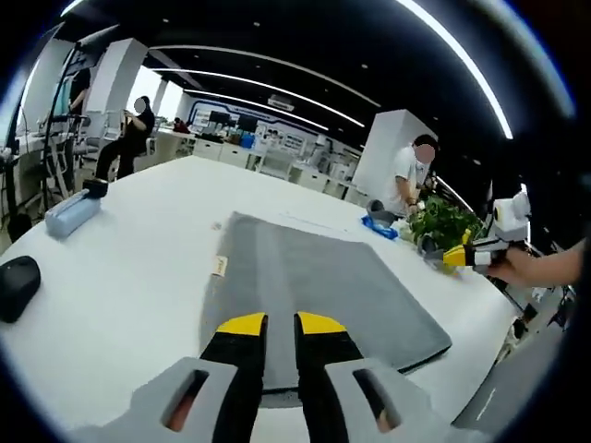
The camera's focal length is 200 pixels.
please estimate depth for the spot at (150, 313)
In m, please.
about 0.142 meters
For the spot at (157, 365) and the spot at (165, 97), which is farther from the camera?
the spot at (165, 97)
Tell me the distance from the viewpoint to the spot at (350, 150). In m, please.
about 5.720 meters
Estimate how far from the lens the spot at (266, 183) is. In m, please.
about 0.875 meters
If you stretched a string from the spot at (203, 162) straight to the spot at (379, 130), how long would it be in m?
about 3.933 meters
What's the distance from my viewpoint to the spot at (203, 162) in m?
about 0.869 meters
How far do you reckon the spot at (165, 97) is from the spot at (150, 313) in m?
about 7.001 meters
